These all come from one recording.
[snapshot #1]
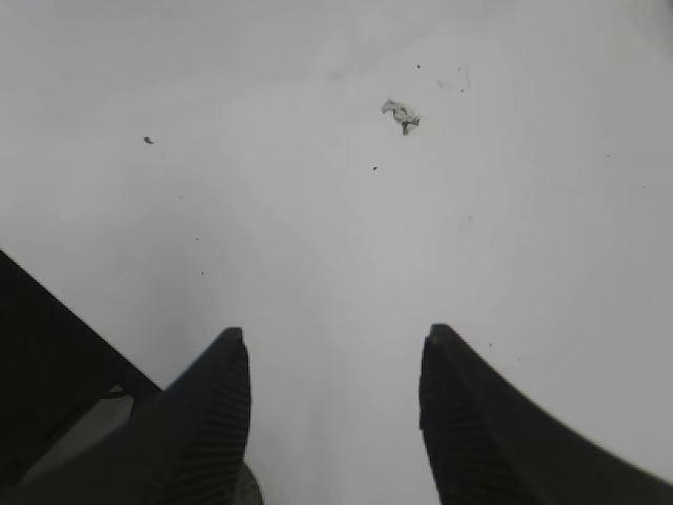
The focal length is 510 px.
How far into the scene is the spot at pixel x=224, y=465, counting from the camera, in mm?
94 mm.
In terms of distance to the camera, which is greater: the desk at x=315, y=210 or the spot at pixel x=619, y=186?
The spot at pixel x=619, y=186.
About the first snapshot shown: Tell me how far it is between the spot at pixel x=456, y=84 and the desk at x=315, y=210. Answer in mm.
115 mm.
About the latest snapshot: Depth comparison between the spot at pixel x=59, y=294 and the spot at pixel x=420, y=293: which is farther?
The spot at pixel x=420, y=293.
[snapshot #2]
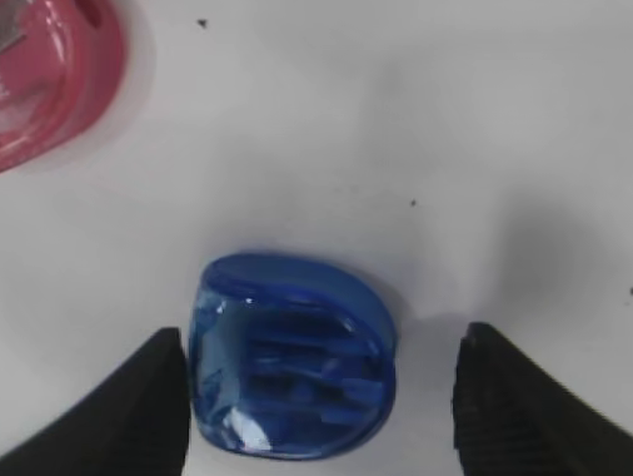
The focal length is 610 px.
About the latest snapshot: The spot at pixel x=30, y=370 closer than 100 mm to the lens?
No.
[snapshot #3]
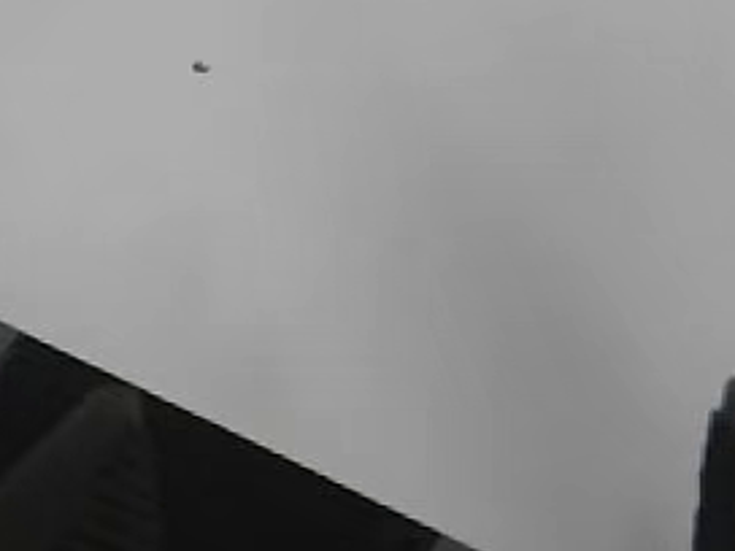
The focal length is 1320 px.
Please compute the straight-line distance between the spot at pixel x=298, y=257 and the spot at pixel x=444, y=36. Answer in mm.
72 mm.
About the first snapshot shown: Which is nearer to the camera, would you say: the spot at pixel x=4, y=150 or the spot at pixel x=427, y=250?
The spot at pixel x=4, y=150.
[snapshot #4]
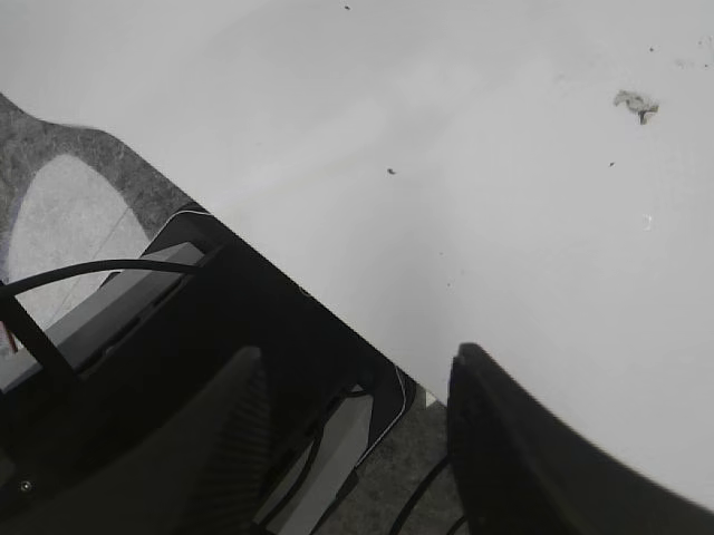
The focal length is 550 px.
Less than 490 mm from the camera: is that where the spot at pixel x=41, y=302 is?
No.
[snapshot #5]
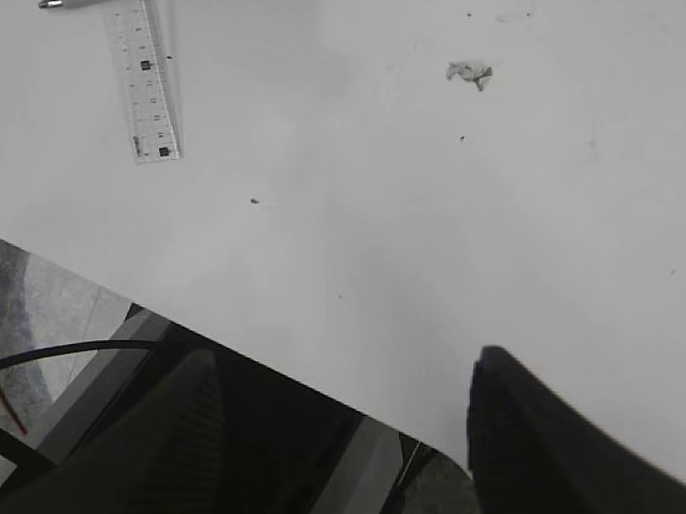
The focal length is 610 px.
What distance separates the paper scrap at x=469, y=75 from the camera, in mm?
330 mm.
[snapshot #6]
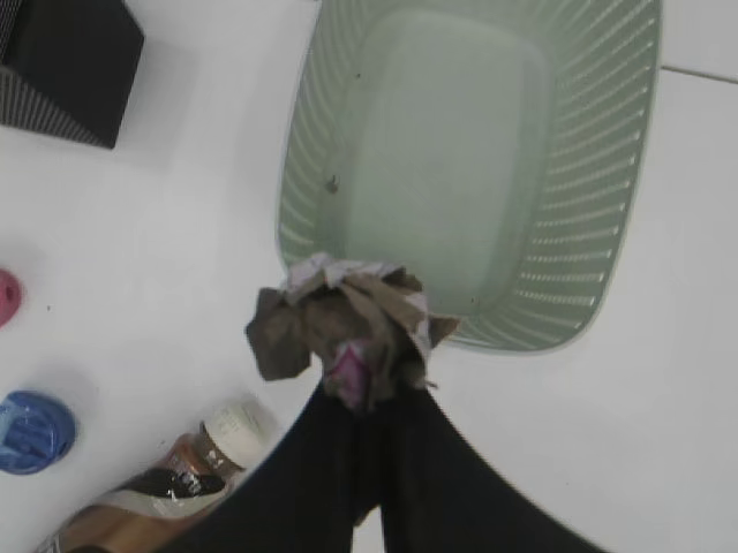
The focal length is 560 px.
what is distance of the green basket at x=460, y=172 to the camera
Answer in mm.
345 mm.
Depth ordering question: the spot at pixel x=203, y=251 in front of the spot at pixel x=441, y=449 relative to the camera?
No.
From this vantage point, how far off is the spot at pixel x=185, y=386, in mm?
317 mm.
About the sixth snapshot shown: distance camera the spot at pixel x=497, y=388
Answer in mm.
329 mm.
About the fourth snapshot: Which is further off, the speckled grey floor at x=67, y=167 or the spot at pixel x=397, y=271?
The speckled grey floor at x=67, y=167.
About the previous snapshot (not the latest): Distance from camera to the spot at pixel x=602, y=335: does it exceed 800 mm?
No.
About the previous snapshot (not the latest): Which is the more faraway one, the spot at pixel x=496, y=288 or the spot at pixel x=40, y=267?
The spot at pixel x=40, y=267.
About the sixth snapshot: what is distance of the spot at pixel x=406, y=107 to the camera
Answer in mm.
347 mm.
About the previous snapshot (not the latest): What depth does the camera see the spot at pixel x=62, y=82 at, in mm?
367 mm.
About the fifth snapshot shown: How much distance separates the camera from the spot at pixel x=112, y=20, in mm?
354 mm.
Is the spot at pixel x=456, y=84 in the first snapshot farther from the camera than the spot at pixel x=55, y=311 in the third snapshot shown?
No.
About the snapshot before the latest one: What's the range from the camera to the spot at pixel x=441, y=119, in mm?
335 mm.
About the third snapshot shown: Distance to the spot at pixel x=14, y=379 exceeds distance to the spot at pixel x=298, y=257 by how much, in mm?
429 mm.
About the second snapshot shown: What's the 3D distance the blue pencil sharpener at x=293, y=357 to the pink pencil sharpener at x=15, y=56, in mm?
72 mm.
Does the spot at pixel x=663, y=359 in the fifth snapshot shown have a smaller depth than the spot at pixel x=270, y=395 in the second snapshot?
No.
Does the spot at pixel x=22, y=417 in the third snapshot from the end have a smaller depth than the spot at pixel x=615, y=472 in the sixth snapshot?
No.
